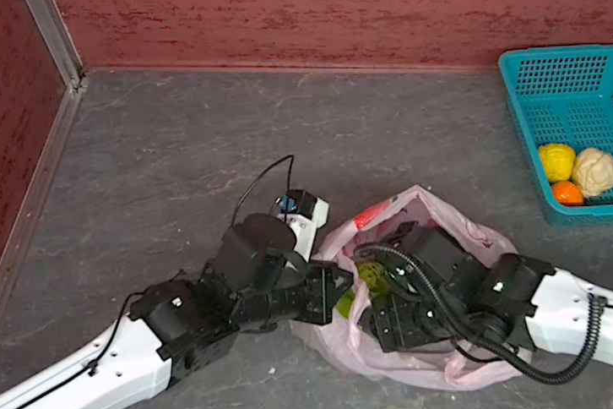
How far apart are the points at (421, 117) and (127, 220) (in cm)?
56.2
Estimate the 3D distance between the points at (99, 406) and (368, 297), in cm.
33.2
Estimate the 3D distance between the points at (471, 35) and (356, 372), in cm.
71.4
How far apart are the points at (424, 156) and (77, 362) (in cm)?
73.0
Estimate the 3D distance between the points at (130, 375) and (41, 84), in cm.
82.8
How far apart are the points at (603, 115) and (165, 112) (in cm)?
83.7
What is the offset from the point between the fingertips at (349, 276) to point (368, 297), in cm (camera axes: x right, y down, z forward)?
2.3, 1.5, -3.8
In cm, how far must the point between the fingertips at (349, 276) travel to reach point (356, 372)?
11.3
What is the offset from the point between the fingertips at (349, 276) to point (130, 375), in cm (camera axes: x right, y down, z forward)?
-18.6, 1.8, -26.6
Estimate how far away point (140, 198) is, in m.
1.046
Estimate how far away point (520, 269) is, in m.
0.596
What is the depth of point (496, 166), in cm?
110.2
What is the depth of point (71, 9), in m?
1.165
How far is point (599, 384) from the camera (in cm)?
86.0
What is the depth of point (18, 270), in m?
0.979
